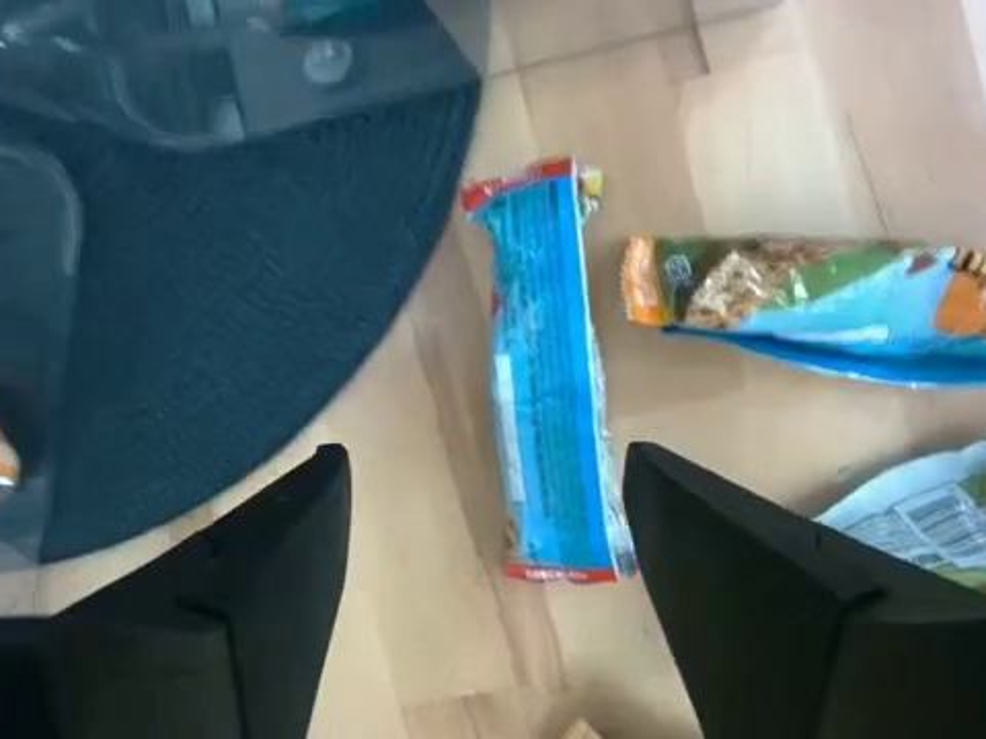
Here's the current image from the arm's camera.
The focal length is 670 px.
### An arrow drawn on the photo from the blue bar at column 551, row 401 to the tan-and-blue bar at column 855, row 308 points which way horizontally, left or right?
Right.

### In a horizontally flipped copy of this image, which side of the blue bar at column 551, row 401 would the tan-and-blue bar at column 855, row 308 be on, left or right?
Left.

